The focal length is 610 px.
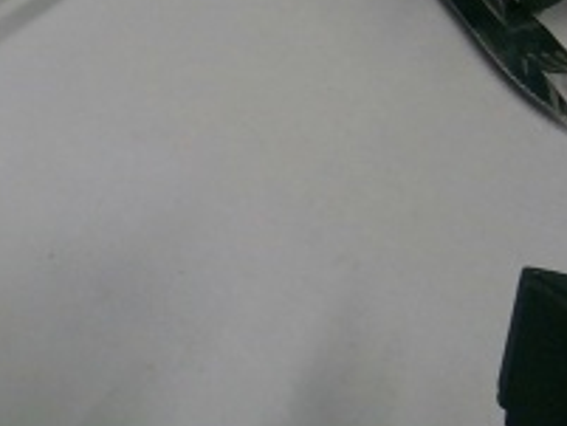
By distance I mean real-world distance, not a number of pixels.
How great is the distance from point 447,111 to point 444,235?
5.9 centimetres

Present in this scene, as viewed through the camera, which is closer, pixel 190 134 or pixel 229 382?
pixel 229 382

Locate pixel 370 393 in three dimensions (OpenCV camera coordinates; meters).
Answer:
(0.020, 0.043, 0.150)

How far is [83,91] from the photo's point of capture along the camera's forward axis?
19.4 cm

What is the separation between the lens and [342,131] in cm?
21.0

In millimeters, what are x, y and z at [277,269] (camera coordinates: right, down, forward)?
(-2, 15, 167)

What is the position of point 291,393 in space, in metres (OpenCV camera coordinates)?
(0.002, 0.042, 0.145)

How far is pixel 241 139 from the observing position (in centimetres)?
19.6

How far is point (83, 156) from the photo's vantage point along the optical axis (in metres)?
0.18

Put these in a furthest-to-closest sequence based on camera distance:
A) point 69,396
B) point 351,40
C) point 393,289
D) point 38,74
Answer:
1. point 351,40
2. point 38,74
3. point 393,289
4. point 69,396

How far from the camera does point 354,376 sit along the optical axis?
0.499 feet

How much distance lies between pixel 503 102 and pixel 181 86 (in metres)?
0.12

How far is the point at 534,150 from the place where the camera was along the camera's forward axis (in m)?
0.23

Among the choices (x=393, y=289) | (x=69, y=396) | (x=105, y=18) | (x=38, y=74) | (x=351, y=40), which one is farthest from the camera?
(x=351, y=40)

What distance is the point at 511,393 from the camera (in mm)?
88

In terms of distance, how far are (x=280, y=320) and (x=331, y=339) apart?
0.01 metres

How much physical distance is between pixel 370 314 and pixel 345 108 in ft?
0.27

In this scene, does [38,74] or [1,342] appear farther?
[38,74]

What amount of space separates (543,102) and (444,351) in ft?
0.38

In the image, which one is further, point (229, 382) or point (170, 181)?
point (170, 181)

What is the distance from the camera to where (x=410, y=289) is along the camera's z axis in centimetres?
17.4

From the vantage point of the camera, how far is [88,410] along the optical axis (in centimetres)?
12.8

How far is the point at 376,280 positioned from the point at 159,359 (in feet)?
0.21
